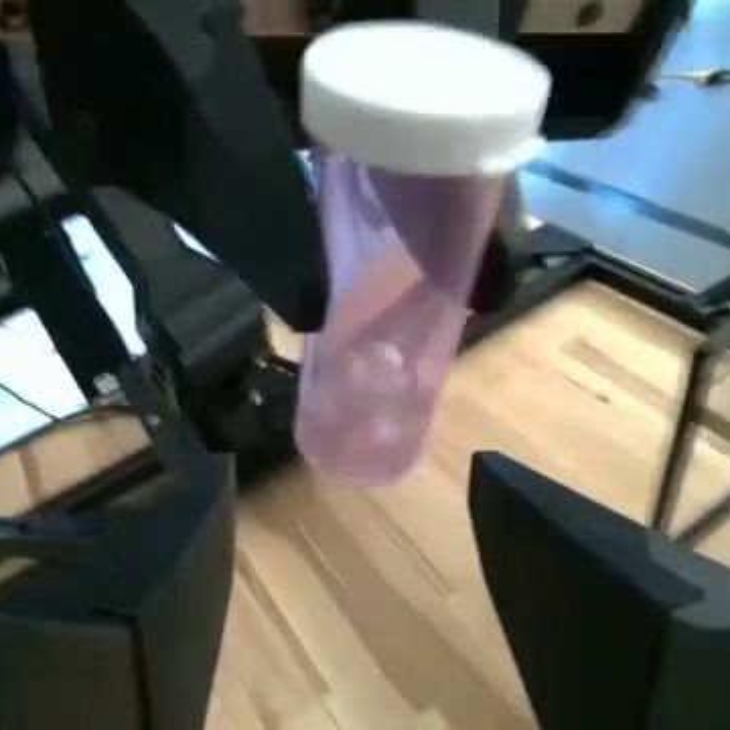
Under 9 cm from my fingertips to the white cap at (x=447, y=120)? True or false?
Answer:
true
